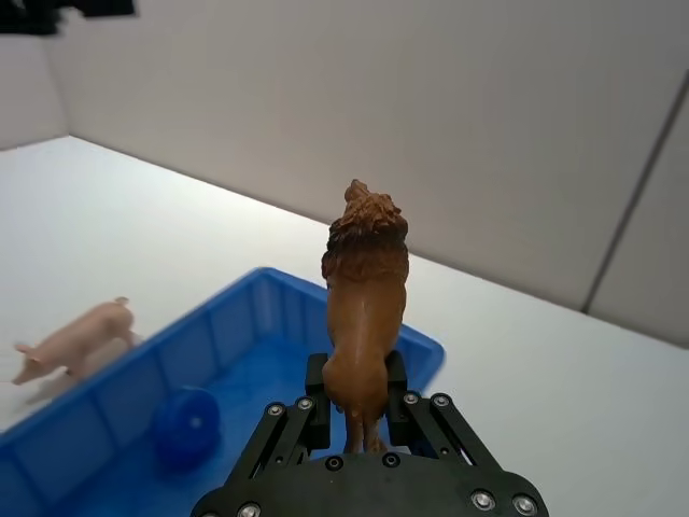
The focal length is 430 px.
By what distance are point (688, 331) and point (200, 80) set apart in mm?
649

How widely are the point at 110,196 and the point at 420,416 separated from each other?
24.31 inches

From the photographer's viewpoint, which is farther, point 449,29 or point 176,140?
point 176,140

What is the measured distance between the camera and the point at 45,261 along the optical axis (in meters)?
0.493

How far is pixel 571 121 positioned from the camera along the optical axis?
0.384 meters

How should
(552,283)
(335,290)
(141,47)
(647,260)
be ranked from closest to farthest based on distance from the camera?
(335,290) < (647,260) < (552,283) < (141,47)

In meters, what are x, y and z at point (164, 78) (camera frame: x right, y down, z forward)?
(-0.264, -0.268, 0.623)

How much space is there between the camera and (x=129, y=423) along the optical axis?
0.291 meters

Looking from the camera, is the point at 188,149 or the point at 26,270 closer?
the point at 26,270

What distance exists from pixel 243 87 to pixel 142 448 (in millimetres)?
446

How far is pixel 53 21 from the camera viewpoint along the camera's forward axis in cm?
12.7

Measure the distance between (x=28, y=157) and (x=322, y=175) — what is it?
1.753 feet

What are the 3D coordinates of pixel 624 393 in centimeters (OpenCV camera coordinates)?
(24.1, 11.5, 35.8)

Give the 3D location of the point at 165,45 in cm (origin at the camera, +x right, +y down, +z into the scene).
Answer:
(-25.1, -30.2, 59.4)

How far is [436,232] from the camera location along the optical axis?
51.0 cm

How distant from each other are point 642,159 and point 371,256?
1.104ft

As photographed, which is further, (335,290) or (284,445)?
(335,290)

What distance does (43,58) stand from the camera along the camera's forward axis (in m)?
0.739

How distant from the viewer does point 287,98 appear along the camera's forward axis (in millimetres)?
531

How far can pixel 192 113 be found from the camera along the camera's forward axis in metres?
0.626

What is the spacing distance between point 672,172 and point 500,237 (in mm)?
162

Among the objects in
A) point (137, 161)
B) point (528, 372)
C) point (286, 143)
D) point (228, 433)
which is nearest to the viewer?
point (228, 433)

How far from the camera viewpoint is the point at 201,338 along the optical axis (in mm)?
327
